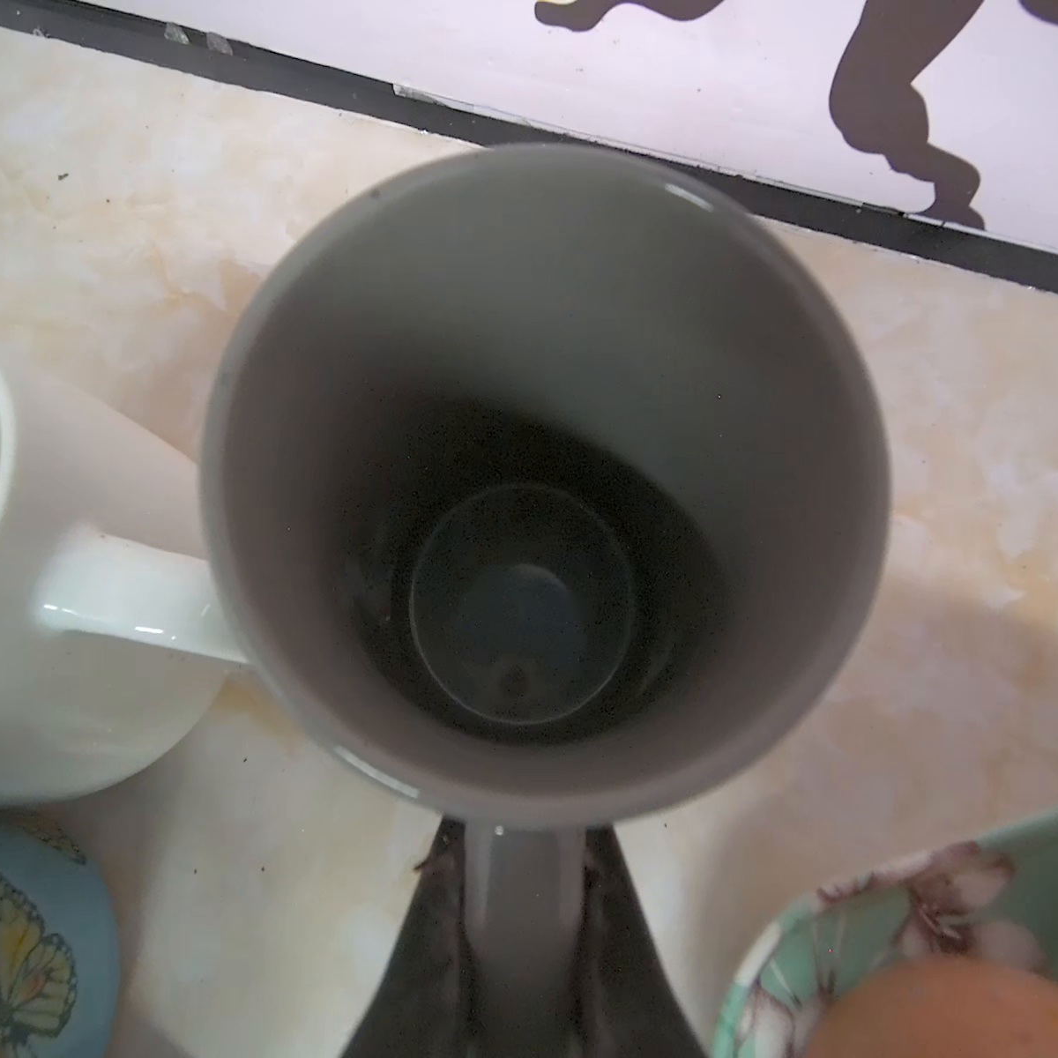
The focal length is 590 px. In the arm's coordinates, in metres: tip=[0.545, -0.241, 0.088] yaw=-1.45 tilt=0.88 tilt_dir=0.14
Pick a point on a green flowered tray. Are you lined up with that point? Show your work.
Green flowered tray: pixel (975, 897)
Spot straight below the gripper: (508, 845)
Gap right in the image ≈ 0.113 m
Gap up in the image ≈ -0.016 m
Image right, in the arm's axes = (cos(yaw), sin(yaw)) = (cos(-1.45), sin(-1.45)) = (0.121, -0.993)
Image up, in the arm's axes = (-sin(yaw), cos(yaw)) = (0.993, 0.121)
Move = gap right · image right + gap up · image up = 0.113 · (0.121, -0.993) + (-0.016) · (0.993, 0.121) = (-0.002, -0.114) m
Goal = tip + move = (0.545, -0.241) + (-0.002, -0.114) = (0.543, -0.355) m
Distance to move = √((-0.002)² + (-0.114)²) = 0.114 m
Lined up (within 0.02 m)? 0.114 ≥ 0.02, so no
